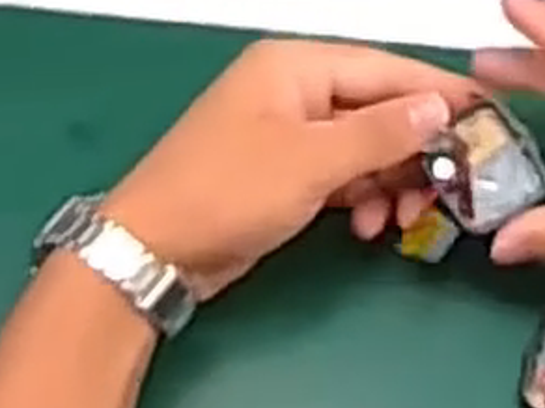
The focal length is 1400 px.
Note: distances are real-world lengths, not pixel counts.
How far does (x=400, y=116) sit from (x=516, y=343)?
9.6cm

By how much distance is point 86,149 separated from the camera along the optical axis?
0.57 metres

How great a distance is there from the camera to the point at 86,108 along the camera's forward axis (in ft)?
1.87

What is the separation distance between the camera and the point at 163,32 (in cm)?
57.6

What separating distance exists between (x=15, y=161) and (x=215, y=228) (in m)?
0.14

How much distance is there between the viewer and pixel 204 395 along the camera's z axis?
19.76 inches

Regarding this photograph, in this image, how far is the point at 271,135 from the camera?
472mm

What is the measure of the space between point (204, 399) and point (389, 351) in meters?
0.07

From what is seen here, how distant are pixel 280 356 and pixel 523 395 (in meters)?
0.09

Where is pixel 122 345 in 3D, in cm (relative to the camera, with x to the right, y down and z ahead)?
(-4.9, 4.6, 46.2)

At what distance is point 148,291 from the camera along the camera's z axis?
0.47m

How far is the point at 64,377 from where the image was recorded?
1.494 feet

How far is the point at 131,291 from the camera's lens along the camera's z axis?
46.3 centimetres

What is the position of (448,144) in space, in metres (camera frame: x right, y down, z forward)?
(0.061, -0.021, 0.480)

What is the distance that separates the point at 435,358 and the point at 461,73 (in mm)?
104

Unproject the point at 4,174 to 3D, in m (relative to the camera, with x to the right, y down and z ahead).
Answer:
(-0.104, -0.011, 0.566)

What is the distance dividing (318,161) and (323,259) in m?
0.07

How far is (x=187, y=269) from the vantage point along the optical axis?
1.548ft
